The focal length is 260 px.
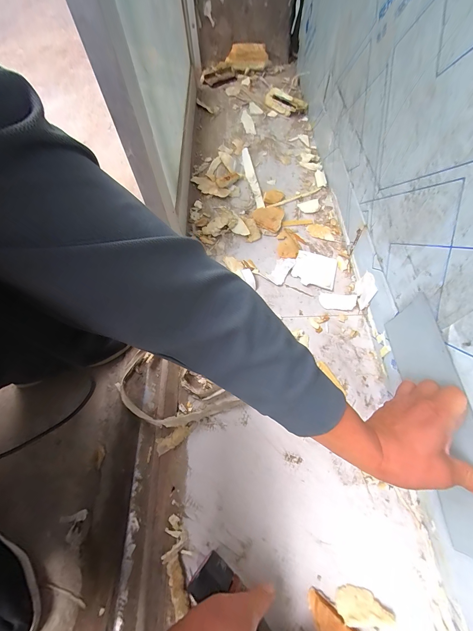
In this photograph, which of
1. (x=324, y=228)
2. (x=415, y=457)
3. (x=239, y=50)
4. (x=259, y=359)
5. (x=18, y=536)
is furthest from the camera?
(x=239, y=50)

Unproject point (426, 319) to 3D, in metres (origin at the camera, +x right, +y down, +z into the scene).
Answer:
(0.272, 0.006, 0.378)

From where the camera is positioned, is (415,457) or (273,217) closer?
(415,457)

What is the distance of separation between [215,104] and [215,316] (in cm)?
124.2

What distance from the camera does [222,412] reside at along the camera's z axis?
47.8cm

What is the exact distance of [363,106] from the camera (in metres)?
0.568

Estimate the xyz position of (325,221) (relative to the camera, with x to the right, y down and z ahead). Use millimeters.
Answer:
(238, -252, 709)

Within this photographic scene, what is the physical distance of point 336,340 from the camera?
0.543 metres

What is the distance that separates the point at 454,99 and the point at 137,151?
40.7 cm

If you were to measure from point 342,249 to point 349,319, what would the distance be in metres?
0.198

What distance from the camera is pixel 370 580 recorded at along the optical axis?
375mm

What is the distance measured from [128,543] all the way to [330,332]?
0.497 metres

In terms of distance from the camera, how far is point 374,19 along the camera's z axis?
0.575 metres

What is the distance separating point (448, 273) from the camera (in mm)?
342

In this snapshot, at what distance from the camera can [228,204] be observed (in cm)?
75.3

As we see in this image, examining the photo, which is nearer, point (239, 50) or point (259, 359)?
point (259, 359)

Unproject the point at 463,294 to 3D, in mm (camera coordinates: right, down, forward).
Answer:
(273, -25, 317)

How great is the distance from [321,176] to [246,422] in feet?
2.410

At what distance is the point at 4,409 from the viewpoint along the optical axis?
1.809ft

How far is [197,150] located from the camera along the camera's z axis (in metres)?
0.910

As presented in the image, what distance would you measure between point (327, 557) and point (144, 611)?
0.860ft

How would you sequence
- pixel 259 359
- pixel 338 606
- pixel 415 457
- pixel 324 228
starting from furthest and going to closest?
pixel 324 228
pixel 338 606
pixel 415 457
pixel 259 359
